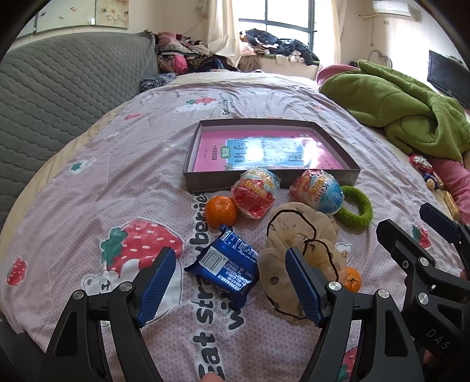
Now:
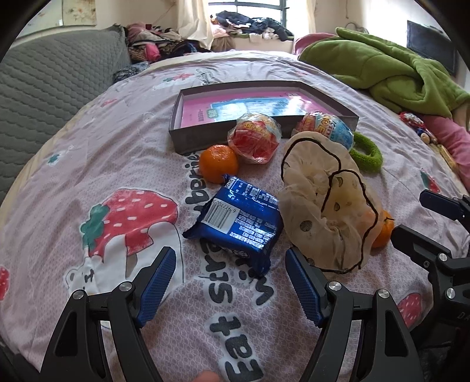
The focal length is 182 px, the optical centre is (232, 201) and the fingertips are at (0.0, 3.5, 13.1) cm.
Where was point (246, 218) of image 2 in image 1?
[232, 266]
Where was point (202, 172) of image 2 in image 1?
[206, 217]
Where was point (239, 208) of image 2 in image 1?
[228, 257]
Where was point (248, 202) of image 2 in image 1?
[235, 254]
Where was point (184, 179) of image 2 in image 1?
[191, 220]
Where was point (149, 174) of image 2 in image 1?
[163, 209]
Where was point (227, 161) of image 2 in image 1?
[227, 213]
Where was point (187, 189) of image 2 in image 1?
[193, 230]
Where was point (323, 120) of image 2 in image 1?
[317, 182]
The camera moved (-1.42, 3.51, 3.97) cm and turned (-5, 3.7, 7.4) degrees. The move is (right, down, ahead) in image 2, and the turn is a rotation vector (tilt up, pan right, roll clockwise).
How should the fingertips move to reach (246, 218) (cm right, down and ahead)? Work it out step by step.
Same point in image 1: (232, 266)
Lens distortion: too large to triangulate
Estimated depth ≈ 13.2 cm
Right of the camera = (x - centre x) * depth / focal length = (246 - 232) * 13.2 / 182 = 1.0 cm
Down from the camera = (y - centre y) * depth / focal length = (218 - 201) * 13.2 / 182 = 1.2 cm
Offset = (right, down, depth) - fingertips = (1.0, 1.2, 13.2) - (0.0, 3.5, 13.1) = (1.0, -2.3, 0.1) cm
Between the fingers? no
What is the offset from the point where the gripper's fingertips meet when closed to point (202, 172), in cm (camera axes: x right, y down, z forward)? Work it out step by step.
Same point in image 1: (206, 217)
Lens distortion: small
Corrected for the turn = (206, 217) rotated by (5, -3.7, -7.4) degrees = (195, 205)
Shift in y = 205 - 172 = 33 px
Pixels from centre = 205 - 201 = 4 px
Depth = (focal length * move down - pixels from centre * move ahead) / shift = (182 * 3.51 - 4 * 3.97) / 33 = (638.82 - 15.88) / 33 = 622.94 / 33 = 18.9 cm
Right of the camera = (x - centre x) * depth / focal length = (202 - 232) * 18.9 / 182 = -3.1 cm
Down from the camera = (y - centre y) * depth / focal length = (172 - 201) * 18.9 / 182 = -3.0 cm
Offset = (right, down, depth) - fingertips = (-3.1, -3.0, 18.9) - (0.0, 3.5, 13.1) = (-3.1, -6.5, 5.8) cm
Between the fingers? no
